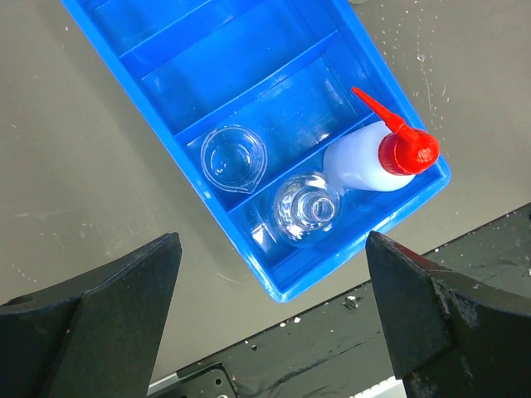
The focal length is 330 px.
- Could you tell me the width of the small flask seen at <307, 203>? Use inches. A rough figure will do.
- 3 inches
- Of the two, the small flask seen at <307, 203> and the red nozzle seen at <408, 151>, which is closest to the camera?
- the red nozzle
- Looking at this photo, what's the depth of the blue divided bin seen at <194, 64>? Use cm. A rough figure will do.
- 34 centimeters
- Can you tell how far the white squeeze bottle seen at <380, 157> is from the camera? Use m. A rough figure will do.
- 0.24 meters
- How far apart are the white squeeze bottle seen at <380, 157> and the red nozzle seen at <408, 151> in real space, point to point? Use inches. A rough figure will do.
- 1 inch
